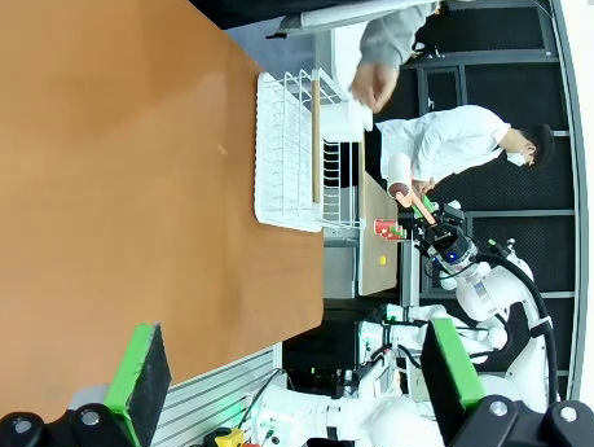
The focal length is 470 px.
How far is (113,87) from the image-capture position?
532mm

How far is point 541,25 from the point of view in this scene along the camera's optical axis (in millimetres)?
3497

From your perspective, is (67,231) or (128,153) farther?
(128,153)

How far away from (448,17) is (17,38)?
13.791 ft

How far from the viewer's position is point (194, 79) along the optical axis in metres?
0.706

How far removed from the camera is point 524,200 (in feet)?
11.338

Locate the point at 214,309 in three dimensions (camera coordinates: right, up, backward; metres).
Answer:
(-0.137, -0.143, -0.765)

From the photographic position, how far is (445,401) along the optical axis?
0.422ft

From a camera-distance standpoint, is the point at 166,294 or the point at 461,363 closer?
the point at 461,363

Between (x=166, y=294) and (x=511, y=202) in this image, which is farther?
(x=511, y=202)

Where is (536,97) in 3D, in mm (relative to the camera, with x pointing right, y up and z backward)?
(2023, 1037, -3504)

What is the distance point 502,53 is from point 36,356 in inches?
162.98

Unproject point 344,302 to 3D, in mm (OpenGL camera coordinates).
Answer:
(233, -386, -2262)

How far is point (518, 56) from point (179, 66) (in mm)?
3776

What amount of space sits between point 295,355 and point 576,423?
2.227 metres

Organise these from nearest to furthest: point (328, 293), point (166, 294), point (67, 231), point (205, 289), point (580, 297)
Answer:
point (67, 231)
point (166, 294)
point (205, 289)
point (328, 293)
point (580, 297)

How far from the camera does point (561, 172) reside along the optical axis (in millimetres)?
3346

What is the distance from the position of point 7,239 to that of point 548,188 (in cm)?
377.5

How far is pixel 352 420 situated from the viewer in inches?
42.07

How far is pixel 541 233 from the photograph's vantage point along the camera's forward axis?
11.112ft

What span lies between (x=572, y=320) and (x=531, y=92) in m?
1.905

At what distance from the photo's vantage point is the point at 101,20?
0.500 m

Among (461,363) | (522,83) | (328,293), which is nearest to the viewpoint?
(461,363)
